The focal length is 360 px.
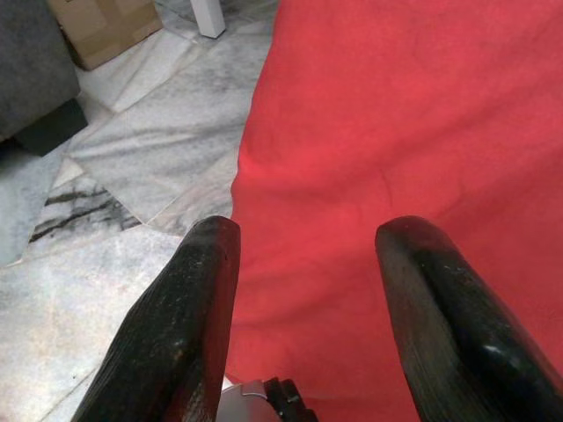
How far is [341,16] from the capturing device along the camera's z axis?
0.218m

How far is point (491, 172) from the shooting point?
18.9 centimetres

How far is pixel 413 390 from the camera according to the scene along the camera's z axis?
7.9 centimetres

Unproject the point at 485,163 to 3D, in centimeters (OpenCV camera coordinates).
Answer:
(11.0, -2.5, 19.0)

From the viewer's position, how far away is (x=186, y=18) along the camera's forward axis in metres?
0.944

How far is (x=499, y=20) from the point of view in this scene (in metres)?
0.173

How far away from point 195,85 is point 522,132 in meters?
0.739

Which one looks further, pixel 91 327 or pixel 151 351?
pixel 91 327

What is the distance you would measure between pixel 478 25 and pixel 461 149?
62 mm

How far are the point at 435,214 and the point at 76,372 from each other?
0.546m

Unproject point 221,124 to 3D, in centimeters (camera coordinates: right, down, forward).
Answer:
(-12.4, -17.5, 72.8)

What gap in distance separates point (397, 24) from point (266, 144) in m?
0.128

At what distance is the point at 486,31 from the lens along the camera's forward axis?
176 millimetres

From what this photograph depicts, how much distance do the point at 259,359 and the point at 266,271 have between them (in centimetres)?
11.5

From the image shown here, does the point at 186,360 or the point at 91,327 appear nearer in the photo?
the point at 186,360

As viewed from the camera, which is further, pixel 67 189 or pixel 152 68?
pixel 152 68

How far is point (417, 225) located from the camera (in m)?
0.091

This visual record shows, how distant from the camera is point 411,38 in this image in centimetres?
19.7

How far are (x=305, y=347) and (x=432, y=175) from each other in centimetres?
19.3

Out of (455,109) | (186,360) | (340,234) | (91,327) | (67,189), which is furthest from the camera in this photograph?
(67,189)

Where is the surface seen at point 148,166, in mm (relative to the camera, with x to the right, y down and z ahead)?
(-262, -84, 694)

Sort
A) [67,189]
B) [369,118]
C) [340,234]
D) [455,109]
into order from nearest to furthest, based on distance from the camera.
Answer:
[455,109]
[369,118]
[340,234]
[67,189]

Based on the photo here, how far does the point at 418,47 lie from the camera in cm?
19.6
